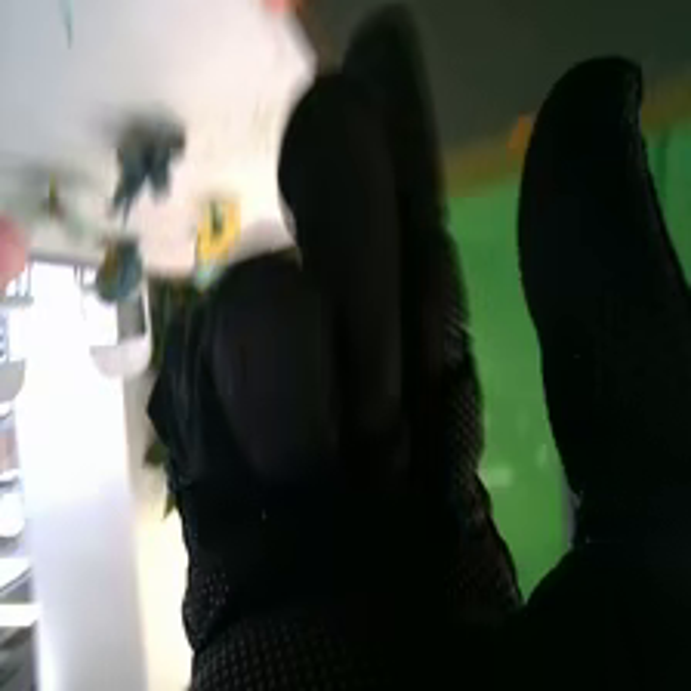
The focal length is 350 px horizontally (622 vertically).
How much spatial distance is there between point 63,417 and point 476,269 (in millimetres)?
3108

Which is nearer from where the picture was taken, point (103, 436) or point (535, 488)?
point (535, 488)

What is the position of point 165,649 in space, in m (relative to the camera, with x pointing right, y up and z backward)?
(-1.504, -1.411, -2.826)

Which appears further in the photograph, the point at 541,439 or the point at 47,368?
the point at 47,368

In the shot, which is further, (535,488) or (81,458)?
(81,458)

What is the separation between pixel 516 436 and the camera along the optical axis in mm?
1236

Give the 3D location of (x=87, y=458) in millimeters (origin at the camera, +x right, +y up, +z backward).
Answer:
(-2033, -505, -2690)

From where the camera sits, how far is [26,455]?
2.769 metres

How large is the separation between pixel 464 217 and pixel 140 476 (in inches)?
104.02

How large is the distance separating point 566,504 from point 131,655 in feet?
9.975

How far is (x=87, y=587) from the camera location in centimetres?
271.8

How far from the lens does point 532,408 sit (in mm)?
1218

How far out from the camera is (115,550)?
8.782 ft

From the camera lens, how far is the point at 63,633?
275.9 cm

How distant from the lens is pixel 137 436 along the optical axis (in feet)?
8.856

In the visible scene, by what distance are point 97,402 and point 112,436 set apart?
7.60 inches

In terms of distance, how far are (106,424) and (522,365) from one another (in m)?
2.886

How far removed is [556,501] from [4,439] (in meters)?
4.808

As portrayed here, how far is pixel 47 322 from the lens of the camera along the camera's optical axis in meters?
2.691

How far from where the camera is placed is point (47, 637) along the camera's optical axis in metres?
2.782

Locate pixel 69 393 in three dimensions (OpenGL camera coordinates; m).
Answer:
(-2.182, -0.221, -2.696)
